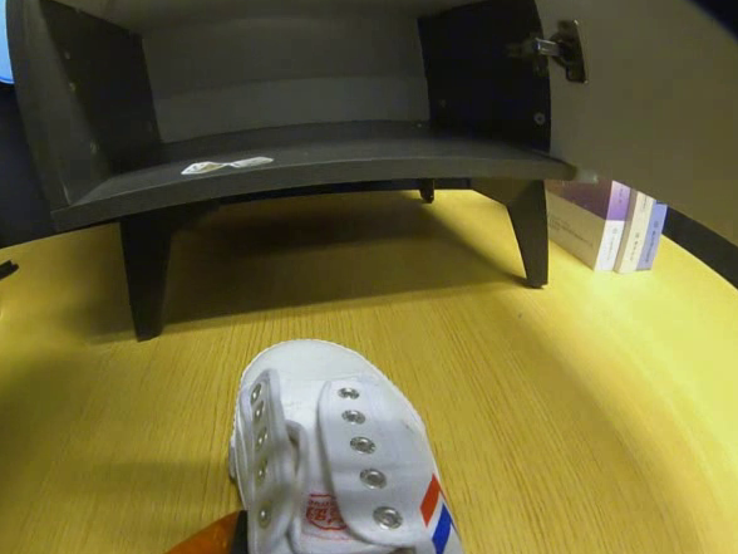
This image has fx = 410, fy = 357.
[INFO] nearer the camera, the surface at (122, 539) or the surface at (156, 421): the surface at (122, 539)
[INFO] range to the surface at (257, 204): 53.5cm
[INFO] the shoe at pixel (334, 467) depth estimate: 10.5cm
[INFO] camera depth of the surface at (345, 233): 42.9cm
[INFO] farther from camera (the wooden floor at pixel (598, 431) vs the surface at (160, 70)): the surface at (160, 70)
